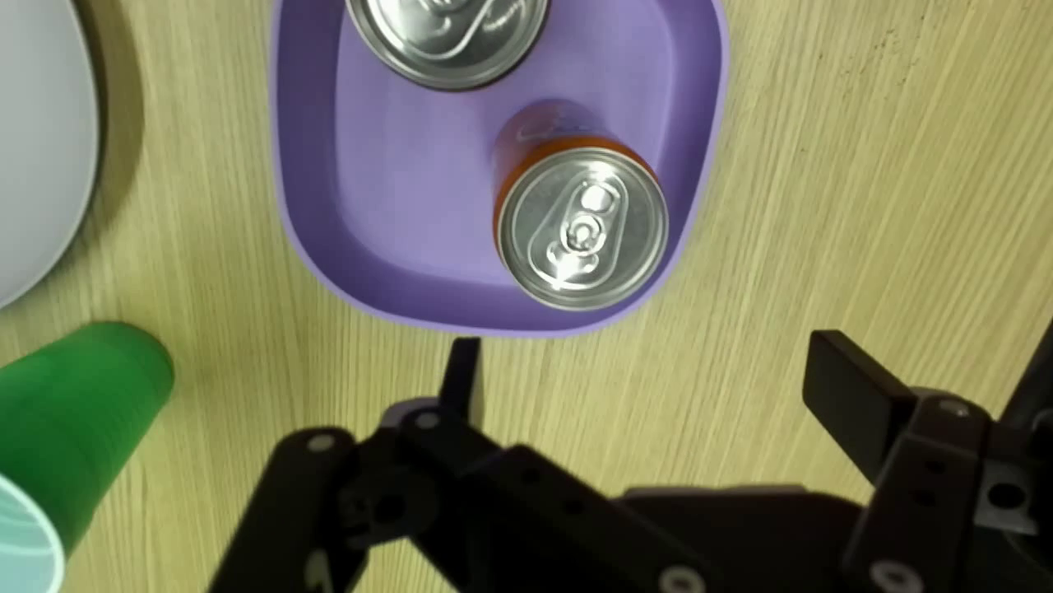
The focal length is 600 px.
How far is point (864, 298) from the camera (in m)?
0.324
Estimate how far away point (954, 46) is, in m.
0.274
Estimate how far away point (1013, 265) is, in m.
0.319
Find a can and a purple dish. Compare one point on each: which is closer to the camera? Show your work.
Can: at (579, 212), depth ≈ 18.4 cm
Purple dish: at (385, 198), depth ≈ 28.9 cm
Comparison: 18.4 < 28.9
Closer: can
